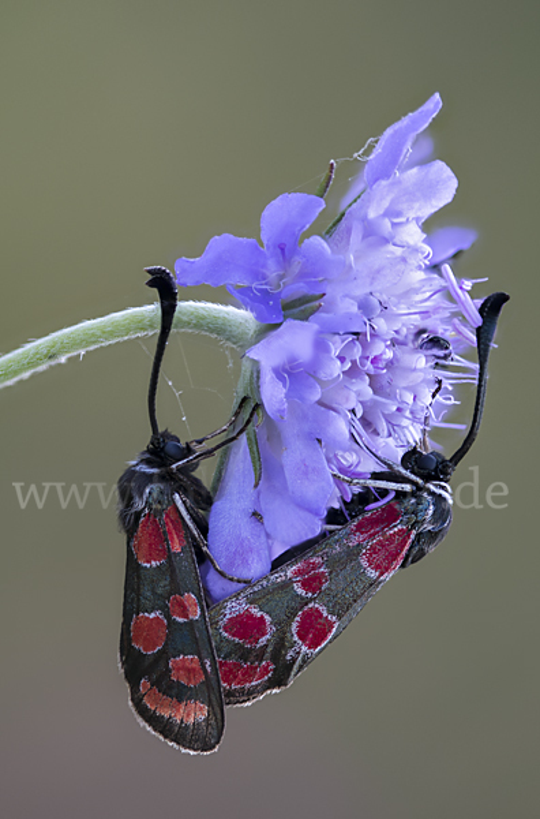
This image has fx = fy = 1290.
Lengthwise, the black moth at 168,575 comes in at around 2.5 centimetres.
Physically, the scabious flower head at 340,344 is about 2.8 centimetres in length.
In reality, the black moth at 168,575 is 0.6 centimetres wide.
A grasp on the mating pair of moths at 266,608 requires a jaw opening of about 2.2 centimetres.
